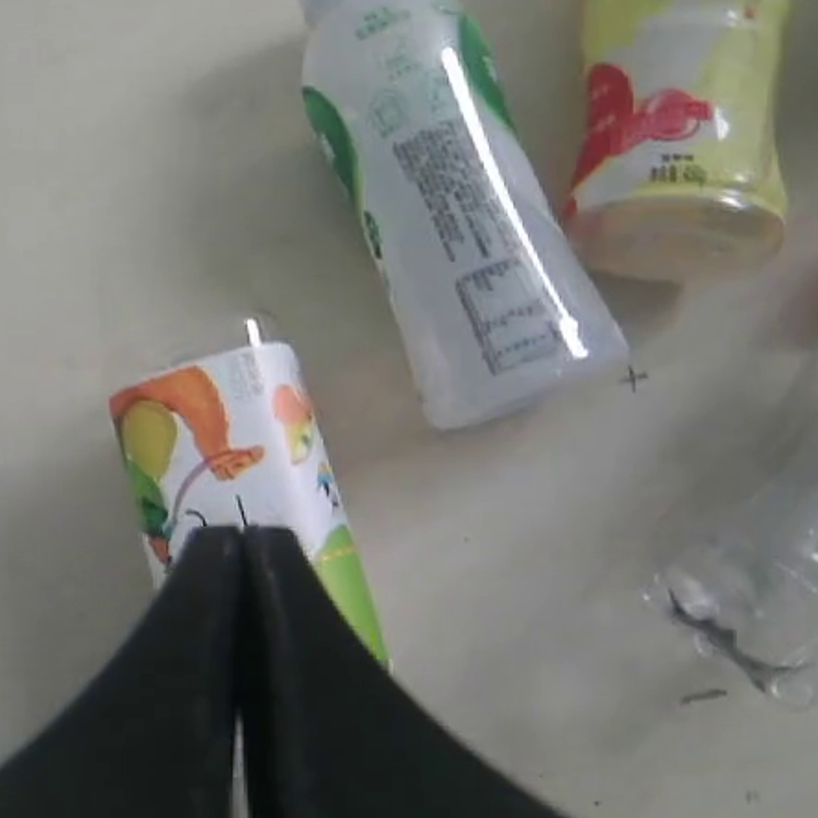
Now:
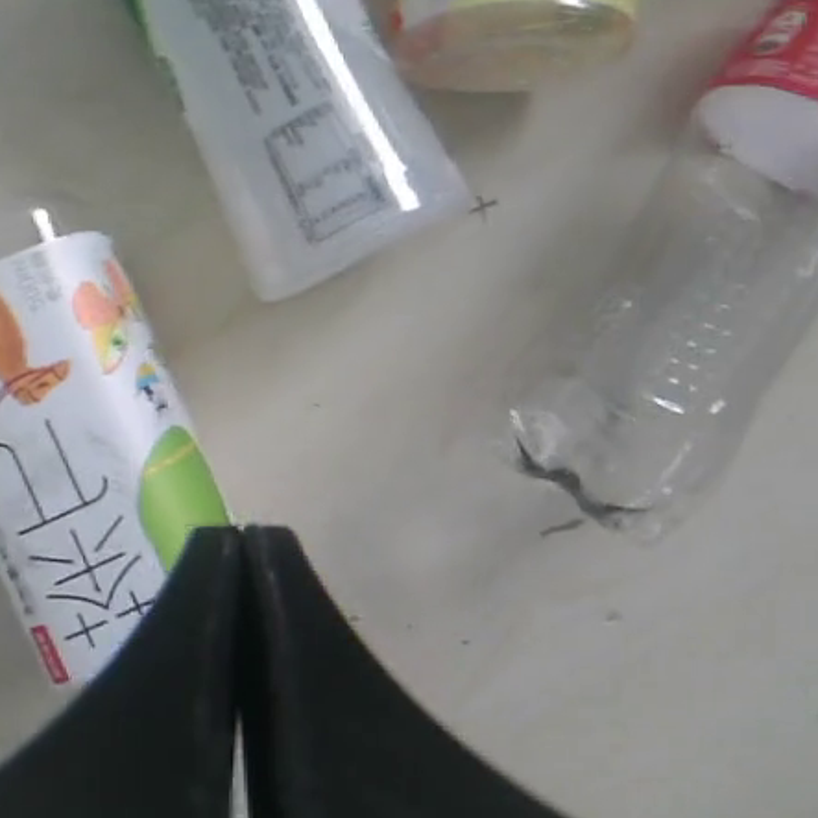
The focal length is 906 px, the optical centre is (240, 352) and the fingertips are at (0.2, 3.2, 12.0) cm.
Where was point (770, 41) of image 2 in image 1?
out of view
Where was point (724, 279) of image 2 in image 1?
out of view
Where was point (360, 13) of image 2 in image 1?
[541, 197]
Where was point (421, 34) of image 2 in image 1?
[594, 218]
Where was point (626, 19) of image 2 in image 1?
[779, 223]
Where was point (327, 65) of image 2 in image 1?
[515, 230]
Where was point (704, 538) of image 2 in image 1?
out of view
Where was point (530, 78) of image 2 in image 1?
[684, 271]
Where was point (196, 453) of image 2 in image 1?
[356, 557]
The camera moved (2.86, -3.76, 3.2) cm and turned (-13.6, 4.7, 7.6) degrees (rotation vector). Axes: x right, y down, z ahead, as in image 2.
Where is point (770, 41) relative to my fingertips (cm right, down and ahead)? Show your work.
Match in image 1: out of view, so can't triangulate
Depth ≈ 23.6 cm
Right of the camera ≈ 13.6 cm
Down from the camera ≈ -8.0 cm
Offset = (right, down, depth) - fingertips = (13.6, -8.0, 23.6) - (0.2, 3.2, 12.0) = (13.4, -11.2, 11.6) cm
Would closing now pinch that exact spot? no
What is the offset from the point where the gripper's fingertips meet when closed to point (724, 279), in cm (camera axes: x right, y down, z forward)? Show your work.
Match in image 1: out of view, so can't triangulate
Depth ≈ 28.0 cm
Right of the camera ≈ 14.8 cm
Down from the camera ≈ -2.2 cm
Offset = (right, down, depth) - fingertips = (14.8, -2.2, 28.0) - (0.2, 3.2, 12.0) = (14.6, -5.4, 16.0) cm
Would closing now pinch that exact spot? no
